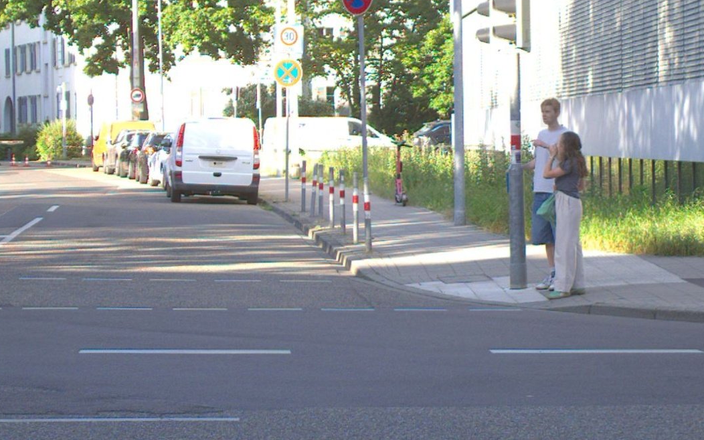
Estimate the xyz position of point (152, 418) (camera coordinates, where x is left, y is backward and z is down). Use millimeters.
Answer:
(1078, -12447, 1064)

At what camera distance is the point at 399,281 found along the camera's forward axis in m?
24.8

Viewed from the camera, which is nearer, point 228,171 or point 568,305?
point 568,305

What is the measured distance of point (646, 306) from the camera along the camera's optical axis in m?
20.6

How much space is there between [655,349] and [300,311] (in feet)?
15.1

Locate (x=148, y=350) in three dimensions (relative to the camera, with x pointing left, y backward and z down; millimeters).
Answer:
(1468, -16596, 936)

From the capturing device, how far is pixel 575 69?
5136 cm

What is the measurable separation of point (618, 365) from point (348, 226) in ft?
64.8

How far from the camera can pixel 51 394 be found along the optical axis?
1360 centimetres

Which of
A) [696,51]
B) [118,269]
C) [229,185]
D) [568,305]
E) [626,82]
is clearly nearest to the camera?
[568,305]

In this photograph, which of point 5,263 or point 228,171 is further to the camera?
point 228,171

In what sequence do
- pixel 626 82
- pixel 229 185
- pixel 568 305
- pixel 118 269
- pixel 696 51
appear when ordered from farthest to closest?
pixel 229 185, pixel 626 82, pixel 696 51, pixel 118 269, pixel 568 305

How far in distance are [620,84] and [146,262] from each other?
18258mm

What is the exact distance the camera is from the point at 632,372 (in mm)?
14954

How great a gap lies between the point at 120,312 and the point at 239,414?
7.80 meters

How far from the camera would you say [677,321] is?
65.1 ft

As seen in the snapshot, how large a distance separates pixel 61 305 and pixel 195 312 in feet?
4.44

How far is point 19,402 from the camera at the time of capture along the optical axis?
43.0 feet

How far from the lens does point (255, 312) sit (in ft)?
67.7

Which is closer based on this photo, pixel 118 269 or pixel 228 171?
pixel 118 269

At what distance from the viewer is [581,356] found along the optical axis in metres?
16.2

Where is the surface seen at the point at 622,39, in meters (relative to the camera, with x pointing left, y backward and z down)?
(-5.17, -43.92, -3.43)

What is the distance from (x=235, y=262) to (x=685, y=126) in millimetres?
10406
